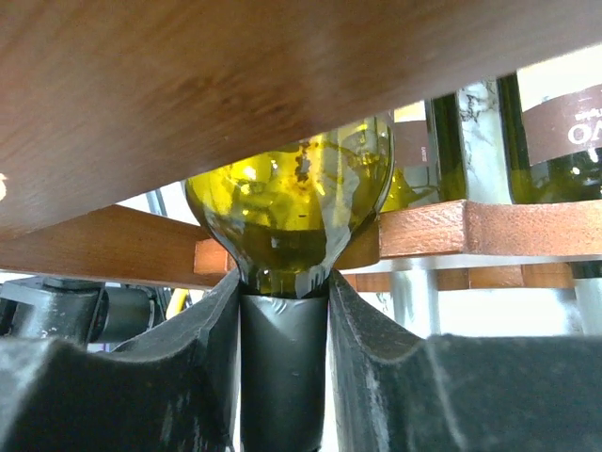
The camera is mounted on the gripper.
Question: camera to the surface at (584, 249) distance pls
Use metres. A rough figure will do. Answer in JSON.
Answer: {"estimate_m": 0.10}

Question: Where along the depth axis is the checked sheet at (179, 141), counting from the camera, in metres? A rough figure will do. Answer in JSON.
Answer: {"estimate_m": null}

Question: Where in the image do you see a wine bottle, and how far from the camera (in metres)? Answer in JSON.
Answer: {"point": [292, 202], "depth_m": 0.10}

